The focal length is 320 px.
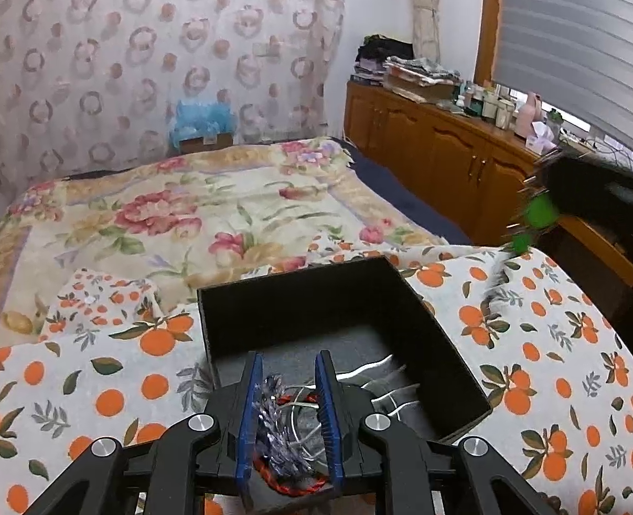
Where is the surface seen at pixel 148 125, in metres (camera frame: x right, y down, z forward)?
(-0.961, -0.798, 1.598)

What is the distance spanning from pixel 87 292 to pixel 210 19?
5.447ft

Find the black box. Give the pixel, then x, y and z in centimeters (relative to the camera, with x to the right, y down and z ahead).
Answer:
(447,343), at (7.5, 4.7, 16.7)

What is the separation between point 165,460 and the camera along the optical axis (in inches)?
2.25

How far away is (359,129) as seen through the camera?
6.756 feet

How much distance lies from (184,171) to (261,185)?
320mm

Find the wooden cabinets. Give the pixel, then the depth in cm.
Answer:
[437, 148], 149.7 cm

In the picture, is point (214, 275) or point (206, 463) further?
point (214, 275)

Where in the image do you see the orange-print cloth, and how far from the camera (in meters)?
[79, 396], 0.163 meters

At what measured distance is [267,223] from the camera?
0.860m

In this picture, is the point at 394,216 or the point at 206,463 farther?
the point at 394,216

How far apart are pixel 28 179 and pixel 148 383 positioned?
6.747ft

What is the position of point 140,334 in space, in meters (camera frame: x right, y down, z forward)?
(-0.131, 0.056, 0.210)

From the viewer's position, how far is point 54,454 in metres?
0.125

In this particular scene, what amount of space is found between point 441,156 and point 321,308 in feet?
4.965

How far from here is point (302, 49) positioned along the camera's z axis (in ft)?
5.581

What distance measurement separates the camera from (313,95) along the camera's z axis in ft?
6.262

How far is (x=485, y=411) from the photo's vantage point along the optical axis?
13.8cm

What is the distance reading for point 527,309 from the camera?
27.9 centimetres

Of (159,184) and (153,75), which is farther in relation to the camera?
(153,75)
